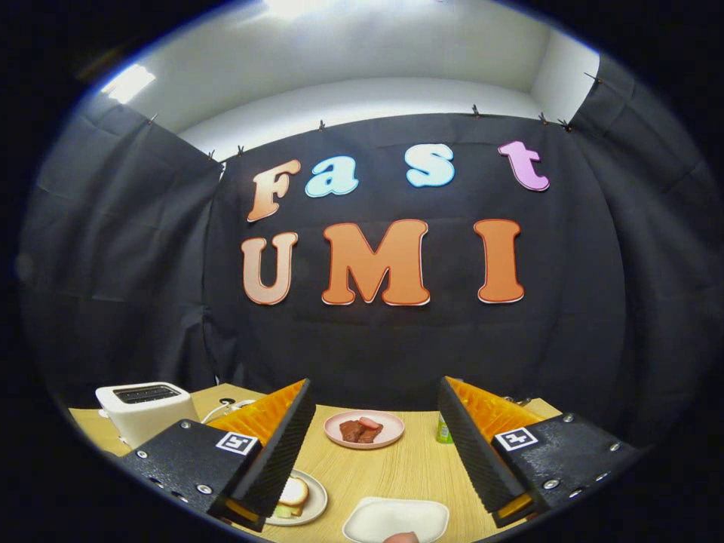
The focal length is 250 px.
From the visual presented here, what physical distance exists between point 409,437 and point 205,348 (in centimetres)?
105.0

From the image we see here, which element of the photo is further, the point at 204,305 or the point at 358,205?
the point at 204,305

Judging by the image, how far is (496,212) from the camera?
80.2 centimetres

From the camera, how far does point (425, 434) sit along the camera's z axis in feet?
1.541

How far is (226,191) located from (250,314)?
2.896 ft

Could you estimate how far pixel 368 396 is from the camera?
0.747 m

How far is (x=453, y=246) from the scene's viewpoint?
805 millimetres

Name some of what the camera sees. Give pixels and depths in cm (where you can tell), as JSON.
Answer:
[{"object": "pale round plate", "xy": [317, 504]}, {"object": "white tray", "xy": [396, 519]}, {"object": "wooden table", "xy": [385, 471]}, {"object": "pink plate", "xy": [363, 430], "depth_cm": 47.9}, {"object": "white toaster", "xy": [143, 411]}, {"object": "white cable", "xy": [209, 415]}]

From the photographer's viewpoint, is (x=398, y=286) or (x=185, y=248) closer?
(x=398, y=286)

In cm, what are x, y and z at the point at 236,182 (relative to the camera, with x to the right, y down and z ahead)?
(-76.2, -62.2, 126.9)

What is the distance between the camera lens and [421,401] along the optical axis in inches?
27.31

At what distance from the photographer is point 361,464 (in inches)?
13.70

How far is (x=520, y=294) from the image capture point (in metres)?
0.706

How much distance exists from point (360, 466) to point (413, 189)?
3.315 feet

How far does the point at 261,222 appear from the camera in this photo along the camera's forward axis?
1.094m

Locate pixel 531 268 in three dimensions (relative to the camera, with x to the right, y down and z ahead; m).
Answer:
(0.587, -0.017, 0.719)

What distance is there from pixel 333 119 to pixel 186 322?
1.673 m

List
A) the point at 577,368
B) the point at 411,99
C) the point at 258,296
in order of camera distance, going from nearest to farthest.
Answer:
the point at 577,368, the point at 258,296, the point at 411,99
